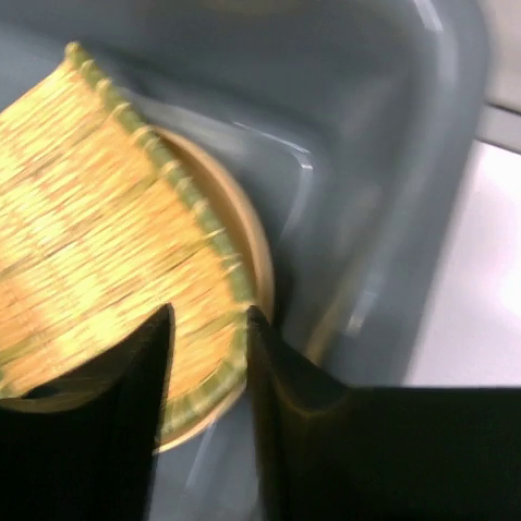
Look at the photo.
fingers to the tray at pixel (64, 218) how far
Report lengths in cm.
15.0 centimetres

